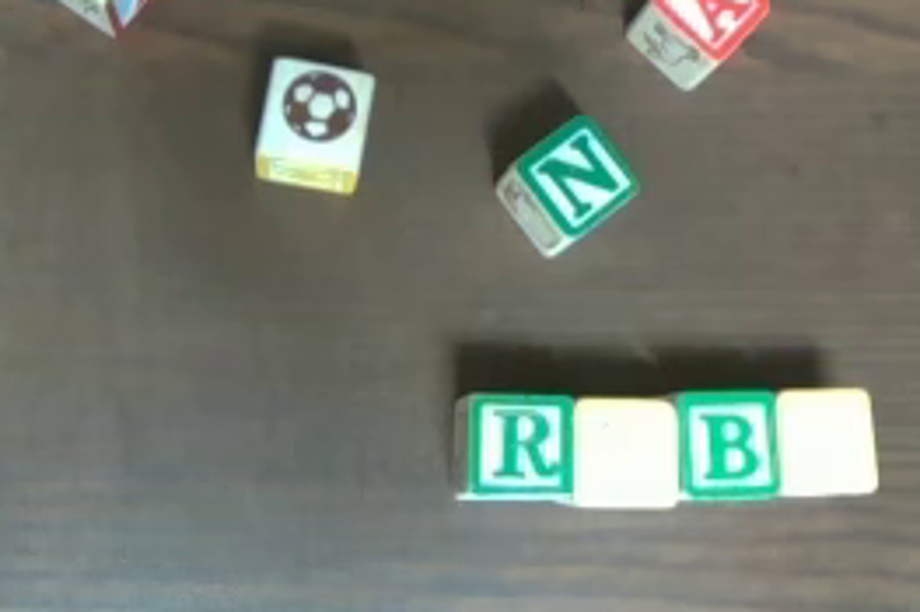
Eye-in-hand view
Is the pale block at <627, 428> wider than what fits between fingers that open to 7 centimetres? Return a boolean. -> false
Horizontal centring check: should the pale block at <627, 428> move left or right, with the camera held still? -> left
